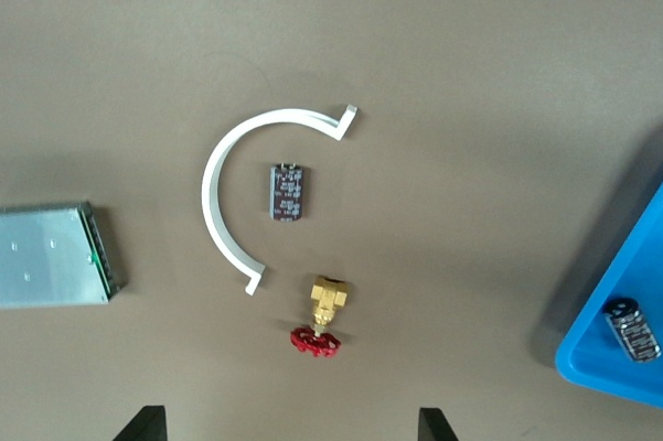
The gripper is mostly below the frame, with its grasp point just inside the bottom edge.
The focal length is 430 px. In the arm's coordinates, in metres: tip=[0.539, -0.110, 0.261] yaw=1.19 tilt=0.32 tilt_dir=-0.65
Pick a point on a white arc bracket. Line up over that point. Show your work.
White arc bracket: at (323, 124)
Going straight down, the gripper lands at: (331, 227)
Offset right in the image ≈ -0.004 m
Offset up in the image ≈ 0.096 m
Image right, in the arm's axes = (cos(yaw), sin(yaw)) = (cos(1.19), sin(1.19)) = (0.372, 0.928)
Image up, in the arm's axes = (-sin(yaw), cos(yaw)) = (-0.928, 0.372)
Move = offset right · image right + offset up · image up = -0.004 · (0.372, 0.928) + 0.096 · (-0.928, 0.372) = (-0.091, 0.032) m
Target = tip + move = (0.539, -0.110) + (-0.091, 0.032) = (0.448, -0.078) m
Distance to move = √((-0.091)² + 0.032²) = 0.096 m
Lined up to begin with (within 0.02 m)? 0.096 ≥ 0.02, so no
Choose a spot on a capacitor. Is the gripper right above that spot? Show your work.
Capacitor: at (622, 313)
Going straight down, the gripper lands at: (331, 227)
Offset right in the image ≈ 0.274 m
Offset up in the image ≈ -0.073 m
Image right, in the arm's axes = (cos(yaw), sin(yaw)) = (cos(1.19), sin(1.19)) = (0.372, 0.928)
Image up, in the arm's axes = (-sin(yaw), cos(yaw)) = (-0.928, 0.372)
Move = offset right · image right + offset up · image up = 0.274 · (0.372, 0.928) + (-0.073) · (-0.928, 0.372) = (0.170, 0.227) m
Target = tip + move = (0.539, -0.110) + (0.170, 0.227) = (0.709, 0.117) m
Distance to move = √(0.170² + 0.227²) = 0.284 m
Lined up (within 0.02 m)? 0.284 ≥ 0.02, so no
